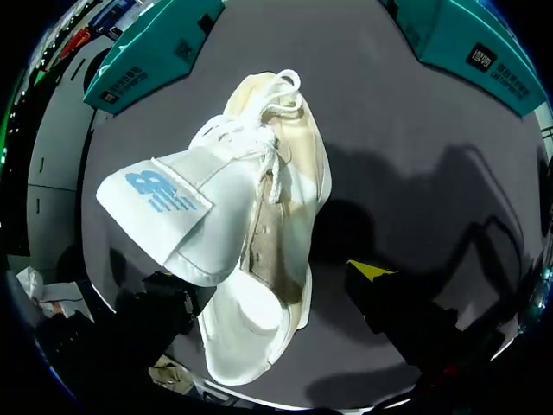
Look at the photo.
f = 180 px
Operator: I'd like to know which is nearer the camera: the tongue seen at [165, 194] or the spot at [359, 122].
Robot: tongue seen at [165, 194]
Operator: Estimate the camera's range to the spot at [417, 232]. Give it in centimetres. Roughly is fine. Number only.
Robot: 16
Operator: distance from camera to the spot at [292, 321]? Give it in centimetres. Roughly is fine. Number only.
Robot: 10
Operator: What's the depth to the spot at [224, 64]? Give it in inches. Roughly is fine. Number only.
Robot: 9
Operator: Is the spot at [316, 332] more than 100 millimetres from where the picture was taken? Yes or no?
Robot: Yes
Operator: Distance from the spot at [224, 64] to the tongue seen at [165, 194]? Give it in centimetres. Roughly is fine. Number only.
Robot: 30
